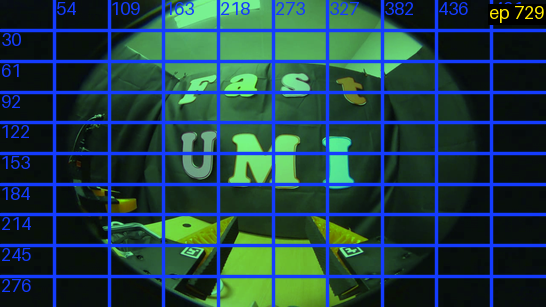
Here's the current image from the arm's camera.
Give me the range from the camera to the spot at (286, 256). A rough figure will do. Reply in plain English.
Seen from the camera, the spot at (286, 256) lies at a depth of 18 inches.

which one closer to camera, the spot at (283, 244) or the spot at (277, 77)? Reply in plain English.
Comparing the spot at (283, 244) and the spot at (277, 77), the smaller distance from the camera belongs to the spot at (283, 244).

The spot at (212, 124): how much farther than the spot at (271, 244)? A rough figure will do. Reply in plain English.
Along the depth axis, the spot at (212, 124) lies beyond the spot at (271, 244) by 7 inches.

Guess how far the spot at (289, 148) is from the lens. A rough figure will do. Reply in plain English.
The camera is separated from the spot at (289, 148) by 28 inches.

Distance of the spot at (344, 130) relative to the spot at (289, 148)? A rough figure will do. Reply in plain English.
The direct distance between the spot at (289, 148) and the spot at (344, 130) works out to 13 inches.

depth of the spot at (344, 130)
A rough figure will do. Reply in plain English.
Relative to the camera, the spot at (344, 130) sits at a depth of 27 inches.

